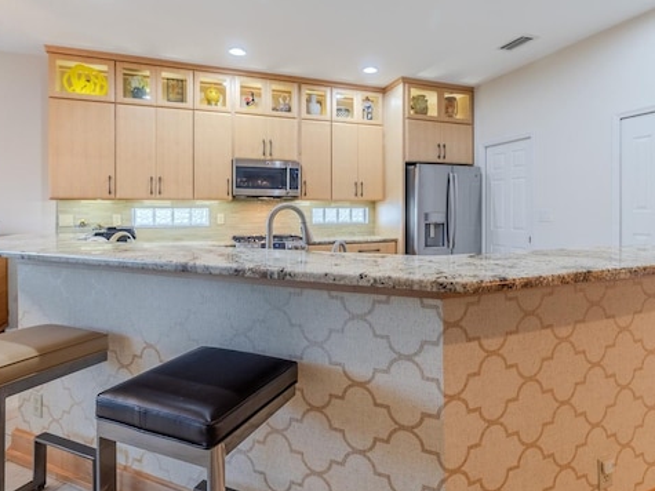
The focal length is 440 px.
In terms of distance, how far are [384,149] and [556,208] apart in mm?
2037

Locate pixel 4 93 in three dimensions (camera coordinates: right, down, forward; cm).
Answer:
(-289, -137, 417)

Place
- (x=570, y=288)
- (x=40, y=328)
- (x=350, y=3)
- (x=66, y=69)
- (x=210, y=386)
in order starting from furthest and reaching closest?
(x=66, y=69), (x=350, y=3), (x=40, y=328), (x=570, y=288), (x=210, y=386)

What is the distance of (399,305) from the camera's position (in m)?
1.16

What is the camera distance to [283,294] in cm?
136

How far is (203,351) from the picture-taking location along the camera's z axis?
4.45 ft

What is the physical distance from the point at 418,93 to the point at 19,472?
4489 millimetres

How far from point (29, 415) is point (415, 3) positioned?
321 centimetres

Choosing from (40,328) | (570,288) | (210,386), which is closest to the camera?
(210,386)

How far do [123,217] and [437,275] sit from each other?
165 inches

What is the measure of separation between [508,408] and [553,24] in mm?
3196

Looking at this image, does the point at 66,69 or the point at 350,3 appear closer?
the point at 350,3

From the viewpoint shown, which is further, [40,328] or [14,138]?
[14,138]

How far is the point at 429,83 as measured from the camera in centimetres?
472

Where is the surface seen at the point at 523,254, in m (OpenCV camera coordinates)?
(0.59, 0.03, 1.30)

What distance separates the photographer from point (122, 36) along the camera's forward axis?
12.0ft

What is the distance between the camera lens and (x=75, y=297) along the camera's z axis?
1.87 meters

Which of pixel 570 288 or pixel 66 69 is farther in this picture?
pixel 66 69

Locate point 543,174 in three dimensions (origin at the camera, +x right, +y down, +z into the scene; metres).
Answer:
(2.00, -0.66, 3.96)

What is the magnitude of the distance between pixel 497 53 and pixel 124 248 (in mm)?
3608

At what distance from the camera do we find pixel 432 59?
4058 millimetres

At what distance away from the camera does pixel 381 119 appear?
5.12 m

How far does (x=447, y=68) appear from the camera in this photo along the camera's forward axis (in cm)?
426
